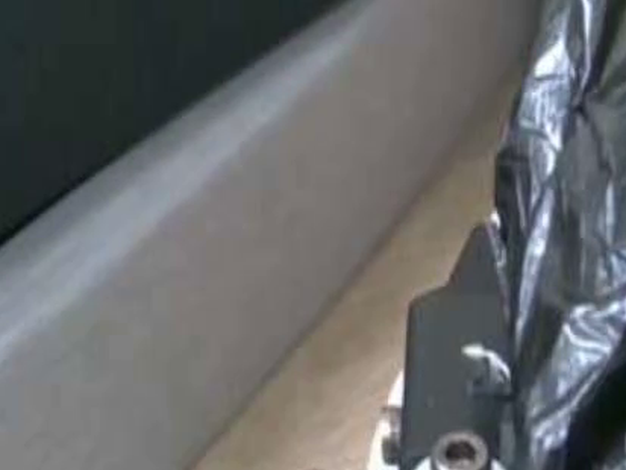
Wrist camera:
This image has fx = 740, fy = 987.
the depth at the spot at column 272, row 291 in meters? -> 0.555
How far is the spot at column 172, row 223 from me, looking through this camera in meters? -> 0.456
What's the depth of the spot at column 316, row 314 in this frame in meters? -> 0.600
Range to the spot at column 115, row 102 in meters? -> 0.421
Quick one: depth of the spot at column 102, row 410 in meters? -> 0.458
In this picture, how far from the camera is the spot at column 146, row 222 in meters? -> 0.440
Judging from the image, how far is the spot at column 164, row 58 from the spot at column 172, row 223 in meters? -> 0.073
